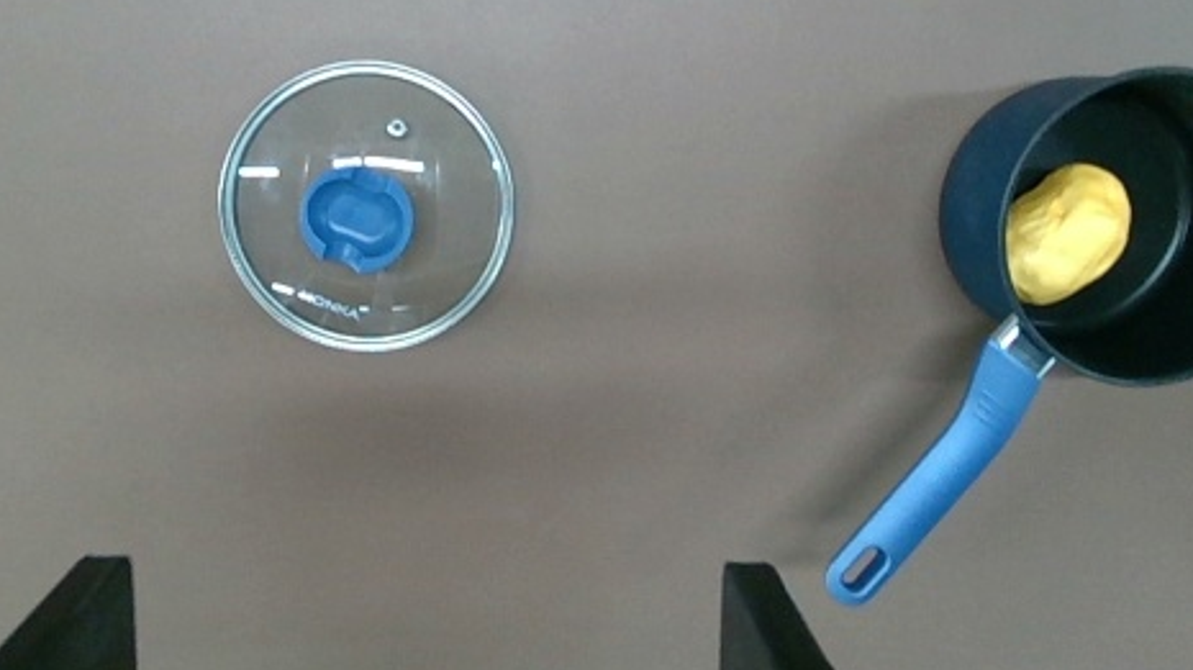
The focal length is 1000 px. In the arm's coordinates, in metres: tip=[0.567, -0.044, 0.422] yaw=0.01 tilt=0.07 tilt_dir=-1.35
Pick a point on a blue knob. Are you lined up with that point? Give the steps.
Blue knob: pixel (360, 206)
Spot straight below the gripper: (468, 197)
Error right in the image ≈ -0.058 m
Error up in the image ≈ 0.004 m
Image right, in the arm's axes = (cos(yaw), sin(yaw)) = (cos(0.01), sin(0.01)) = (1.000, 0.010)
Image up, in the arm's axes = (-sin(yaw), cos(yaw)) = (-0.010, 1.000)
Move = error right × image right + error up × image up = -0.058 × (1.000, 0.010) + 0.004 × (-0.010, 1.000) = (-0.058, 0.003) m
Goal = tip + move = (0.567, -0.044) + (-0.058, 0.003) = (0.509, -0.041) m
Distance to move = √((-0.058)² + 0.003²) = 0.058 m
Lined up (within 0.02 m)? 0.058 ≥ 0.02, so no
